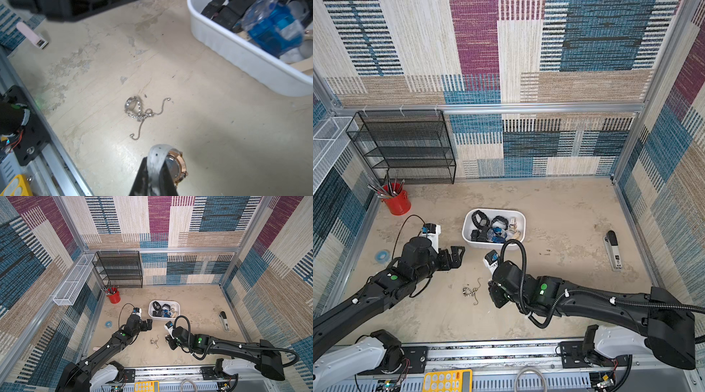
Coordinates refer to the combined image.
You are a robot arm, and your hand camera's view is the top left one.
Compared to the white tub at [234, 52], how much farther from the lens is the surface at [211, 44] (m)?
0.031

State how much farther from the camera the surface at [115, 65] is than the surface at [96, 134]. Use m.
0.040

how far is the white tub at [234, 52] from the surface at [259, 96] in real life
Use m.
0.079

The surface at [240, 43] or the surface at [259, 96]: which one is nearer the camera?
surface at [240, 43]

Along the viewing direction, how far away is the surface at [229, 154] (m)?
0.190

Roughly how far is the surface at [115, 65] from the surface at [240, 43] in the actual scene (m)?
0.235

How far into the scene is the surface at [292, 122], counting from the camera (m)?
0.187

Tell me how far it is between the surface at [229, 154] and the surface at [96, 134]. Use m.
0.236

